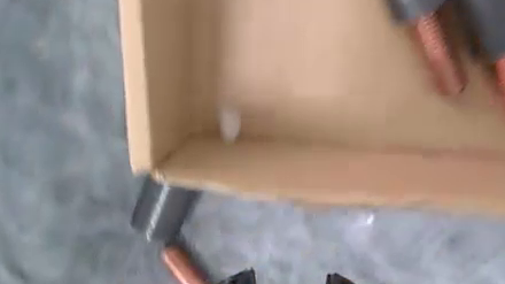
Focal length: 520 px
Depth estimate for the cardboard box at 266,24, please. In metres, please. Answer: 0.172
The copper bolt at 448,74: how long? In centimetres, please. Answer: 2.7
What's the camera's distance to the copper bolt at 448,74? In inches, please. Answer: 6.5
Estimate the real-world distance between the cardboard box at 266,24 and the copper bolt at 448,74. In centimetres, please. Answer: 6.1
